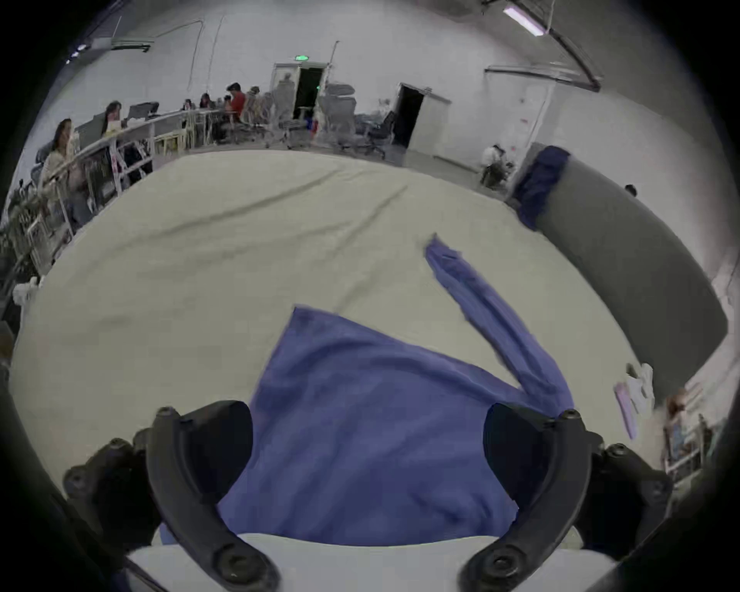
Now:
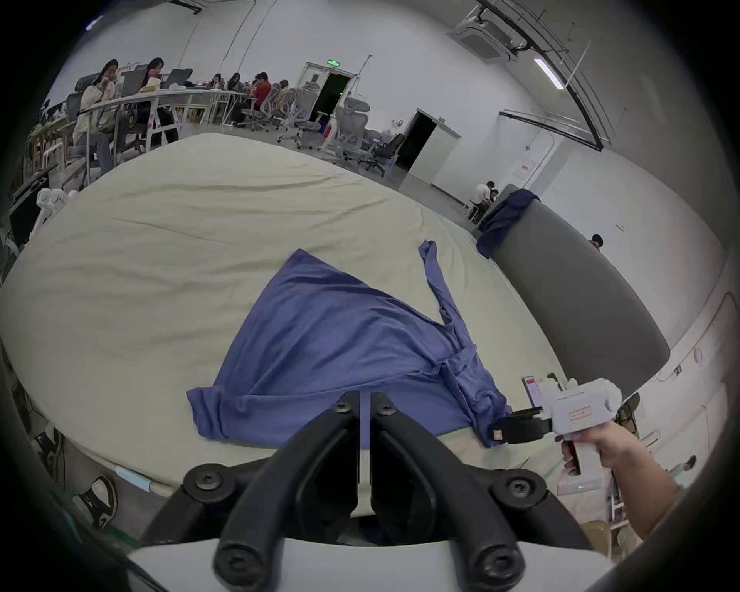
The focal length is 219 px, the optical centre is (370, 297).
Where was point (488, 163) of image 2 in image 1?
[486, 123]
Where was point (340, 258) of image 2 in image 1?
[389, 303]
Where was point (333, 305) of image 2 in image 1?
[407, 411]
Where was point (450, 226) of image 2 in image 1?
[482, 199]
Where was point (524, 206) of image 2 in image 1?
[560, 165]
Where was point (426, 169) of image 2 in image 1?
[425, 141]
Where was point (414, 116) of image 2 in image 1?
[400, 91]
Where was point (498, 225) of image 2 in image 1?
[535, 190]
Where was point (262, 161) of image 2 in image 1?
[242, 172]
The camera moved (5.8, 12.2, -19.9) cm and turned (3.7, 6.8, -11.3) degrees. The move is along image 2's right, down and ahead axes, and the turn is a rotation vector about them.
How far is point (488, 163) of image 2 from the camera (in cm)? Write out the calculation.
In image 1: (486, 123)
Lens distortion: too large to triangulate
Depth by eye ≈ 610.2 cm
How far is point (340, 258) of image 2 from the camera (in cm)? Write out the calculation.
In image 1: (389, 303)
Lens distortion: small
Corrected for the turn = (389, 303) rotated by (-3.7, -6.8, 11.3) degrees = (360, 318)
Disparity in y = 318 - 258 = 60 px
Pixels from centre = 318 - 297 = 21 px
Depth = (focal length * move down - pixels from centre * move ahead) / disparity = (219 * 12.2 - 21 * (-19.9)) / 60 = (2671.8 - (-417.9)) / 60 = 3089.7 / 60 = 51.5 cm
